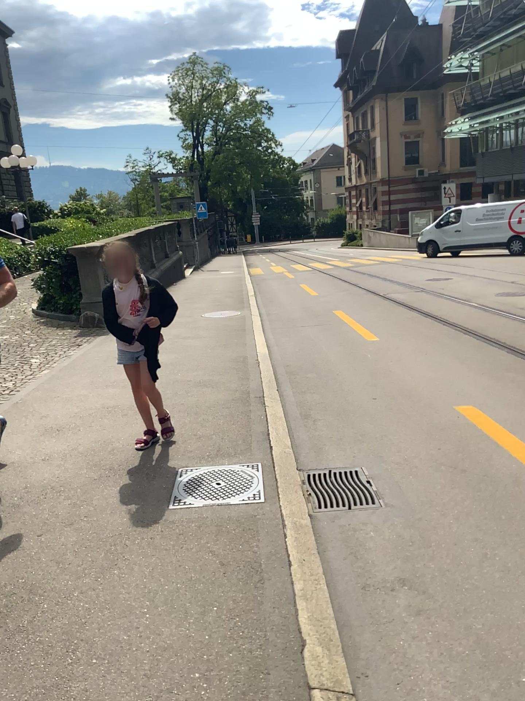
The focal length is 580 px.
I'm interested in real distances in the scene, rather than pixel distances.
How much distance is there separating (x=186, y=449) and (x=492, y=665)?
2431 mm

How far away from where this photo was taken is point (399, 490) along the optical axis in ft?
10.8

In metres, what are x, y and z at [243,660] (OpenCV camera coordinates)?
(-0.06, 1.07, 1.96)

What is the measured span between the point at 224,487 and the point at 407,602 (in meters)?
1.27

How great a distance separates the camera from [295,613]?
2.20 metres

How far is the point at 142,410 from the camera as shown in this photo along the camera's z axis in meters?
3.89

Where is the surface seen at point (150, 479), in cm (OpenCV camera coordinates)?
(-65, 80, 341)

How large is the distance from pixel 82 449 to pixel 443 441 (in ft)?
8.12

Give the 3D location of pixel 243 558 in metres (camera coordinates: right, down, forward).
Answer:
(-0.08, 0.95, 2.57)

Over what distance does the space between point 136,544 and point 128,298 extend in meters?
1.61

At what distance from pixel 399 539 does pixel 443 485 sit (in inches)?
26.3

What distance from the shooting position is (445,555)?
103 inches

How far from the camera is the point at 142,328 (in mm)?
3791

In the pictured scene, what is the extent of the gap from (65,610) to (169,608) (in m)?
0.41

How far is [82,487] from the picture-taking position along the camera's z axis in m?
3.39

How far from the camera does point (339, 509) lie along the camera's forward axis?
3.10 m

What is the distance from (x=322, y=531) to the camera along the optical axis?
9.46 ft

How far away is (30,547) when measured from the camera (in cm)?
276
